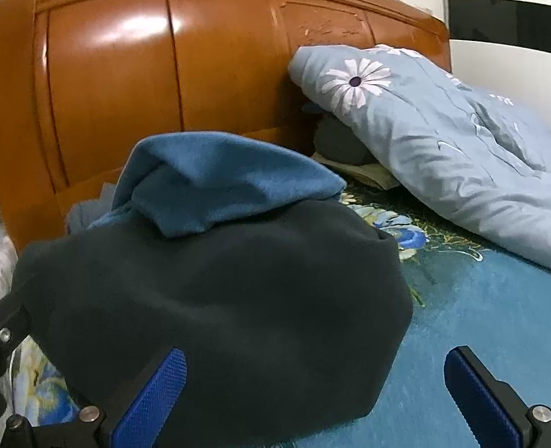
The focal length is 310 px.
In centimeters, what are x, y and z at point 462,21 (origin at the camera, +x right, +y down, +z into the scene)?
(104.3, -126.9, 128.2)

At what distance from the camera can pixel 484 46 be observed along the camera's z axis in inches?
47.96

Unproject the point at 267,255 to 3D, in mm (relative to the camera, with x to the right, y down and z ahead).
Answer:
(-5, 20, 196)

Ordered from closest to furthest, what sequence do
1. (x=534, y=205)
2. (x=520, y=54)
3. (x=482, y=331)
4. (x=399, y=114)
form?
1. (x=482, y=331)
2. (x=534, y=205)
3. (x=399, y=114)
4. (x=520, y=54)

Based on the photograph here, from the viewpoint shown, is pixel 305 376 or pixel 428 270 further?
pixel 428 270

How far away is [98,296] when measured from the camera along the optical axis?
0.594ft

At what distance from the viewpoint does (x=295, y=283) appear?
0.635 feet

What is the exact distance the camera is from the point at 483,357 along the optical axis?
23.6 centimetres

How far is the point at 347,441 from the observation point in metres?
0.188

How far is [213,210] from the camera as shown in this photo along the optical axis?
0.210 m

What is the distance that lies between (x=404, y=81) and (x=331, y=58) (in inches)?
6.60

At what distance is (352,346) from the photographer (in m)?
0.188

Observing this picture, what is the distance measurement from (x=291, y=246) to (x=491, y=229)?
1.310 feet

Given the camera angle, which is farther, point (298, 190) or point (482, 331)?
point (482, 331)

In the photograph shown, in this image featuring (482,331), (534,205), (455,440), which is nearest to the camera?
(455,440)

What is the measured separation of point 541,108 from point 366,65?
50.39 inches

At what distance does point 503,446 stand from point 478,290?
346 mm

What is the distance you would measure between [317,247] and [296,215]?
29 mm

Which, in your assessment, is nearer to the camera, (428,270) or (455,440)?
(455,440)

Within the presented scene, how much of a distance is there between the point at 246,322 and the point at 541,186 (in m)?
0.633

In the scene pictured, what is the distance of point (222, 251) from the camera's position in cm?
19.7

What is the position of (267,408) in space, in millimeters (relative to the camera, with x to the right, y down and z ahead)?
(-8, 123, 179)

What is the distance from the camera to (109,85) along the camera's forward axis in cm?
51.1
